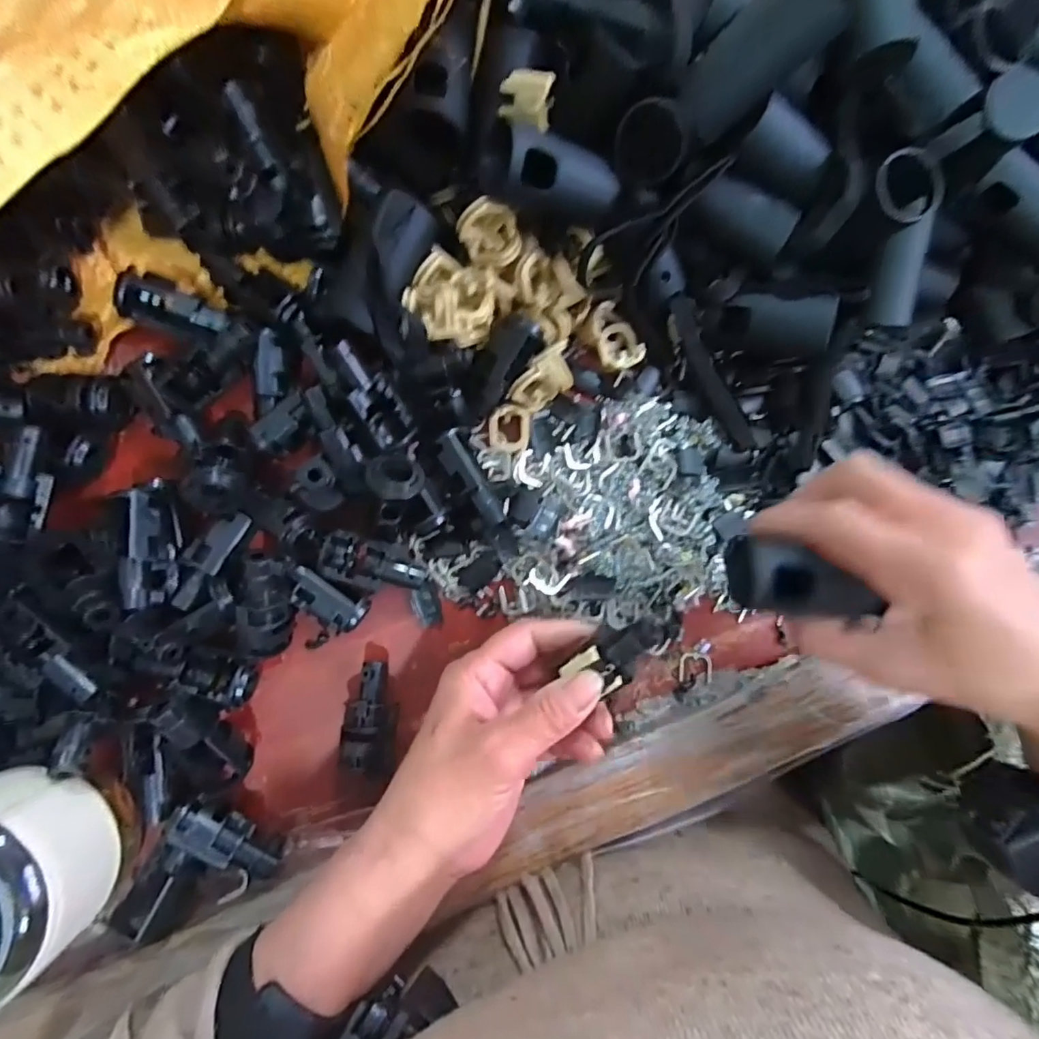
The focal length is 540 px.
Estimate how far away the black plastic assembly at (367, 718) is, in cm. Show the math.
Opposite edges: (368, 660), (368, 778)
True span ≈ 6.0 cm
Span in pixels = 778 - 660 = 118 px
Depth = focal length * true span / span in pixels = 540 * 6.0 / 118 = 27.5 cm
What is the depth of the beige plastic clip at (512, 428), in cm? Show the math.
Opposite edges: (509, 403), (509, 454)
True span ≈ 2.8 cm
Span in pixels = 454 - 403 = 51 px
Depth = focal length * true span / span in pixels = 540 * 2.8 / 51 = 29.6 cm
